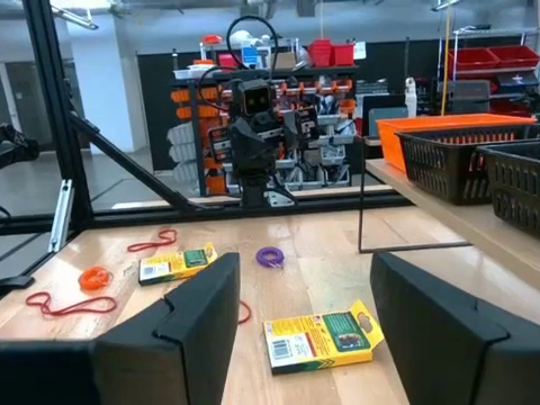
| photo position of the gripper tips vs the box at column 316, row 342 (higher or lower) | Higher |
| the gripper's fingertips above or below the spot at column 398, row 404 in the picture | Above |
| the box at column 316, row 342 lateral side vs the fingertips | Right |
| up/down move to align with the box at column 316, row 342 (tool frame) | Down: 19.7 cm |
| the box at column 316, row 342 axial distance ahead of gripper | 19.2 cm |
